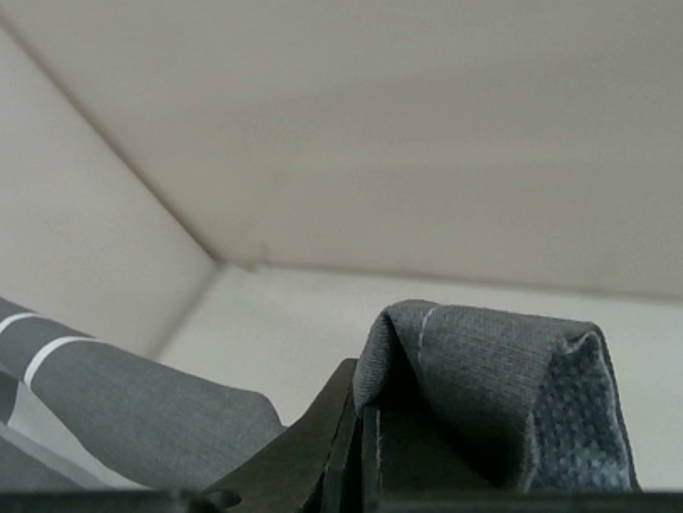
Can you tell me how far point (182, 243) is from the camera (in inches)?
39.89

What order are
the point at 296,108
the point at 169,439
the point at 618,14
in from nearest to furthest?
the point at 169,439 < the point at 618,14 < the point at 296,108

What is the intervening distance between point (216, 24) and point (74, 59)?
0.240 m

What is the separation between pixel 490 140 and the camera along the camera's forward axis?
0.590 m

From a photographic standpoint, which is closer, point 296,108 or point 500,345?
point 500,345

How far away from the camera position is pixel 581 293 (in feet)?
2.232

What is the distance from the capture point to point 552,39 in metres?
0.486

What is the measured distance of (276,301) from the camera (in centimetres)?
89.4

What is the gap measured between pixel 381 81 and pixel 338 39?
0.168 ft

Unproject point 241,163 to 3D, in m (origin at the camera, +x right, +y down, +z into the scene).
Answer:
(-0.116, -0.108, 0.799)

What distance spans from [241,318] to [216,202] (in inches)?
6.20

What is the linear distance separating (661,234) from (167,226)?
0.683 meters

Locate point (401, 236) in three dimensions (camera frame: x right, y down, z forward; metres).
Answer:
(0.069, -0.023, 0.765)

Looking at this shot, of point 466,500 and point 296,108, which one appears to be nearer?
point 466,500

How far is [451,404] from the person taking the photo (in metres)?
0.108

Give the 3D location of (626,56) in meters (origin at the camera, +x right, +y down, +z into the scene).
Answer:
(0.205, -0.144, 0.467)

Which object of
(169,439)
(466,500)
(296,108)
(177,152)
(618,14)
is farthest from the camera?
(177,152)

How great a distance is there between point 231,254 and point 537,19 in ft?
2.028

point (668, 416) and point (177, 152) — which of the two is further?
point (177, 152)

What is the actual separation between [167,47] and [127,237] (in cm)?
33.2

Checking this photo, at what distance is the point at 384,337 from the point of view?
0.396ft

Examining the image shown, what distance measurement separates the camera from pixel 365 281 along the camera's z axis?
0.842 meters

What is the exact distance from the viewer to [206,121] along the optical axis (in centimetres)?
76.5
